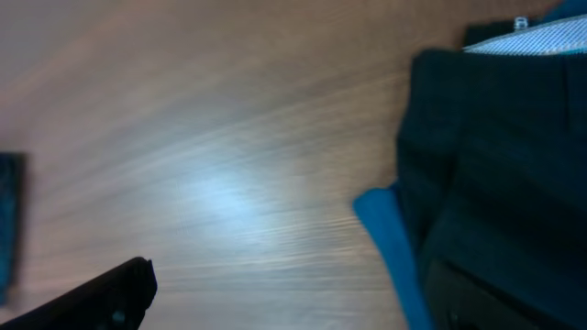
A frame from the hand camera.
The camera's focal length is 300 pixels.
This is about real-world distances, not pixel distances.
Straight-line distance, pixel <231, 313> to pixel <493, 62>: 12.1 inches.
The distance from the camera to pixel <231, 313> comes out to 11.6 inches.
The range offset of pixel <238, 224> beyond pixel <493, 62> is 4.1 inches.
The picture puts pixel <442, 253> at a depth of 7.8 inches.
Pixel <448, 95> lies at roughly 8.2 inches from the camera.
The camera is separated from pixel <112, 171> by 15.7 inches.
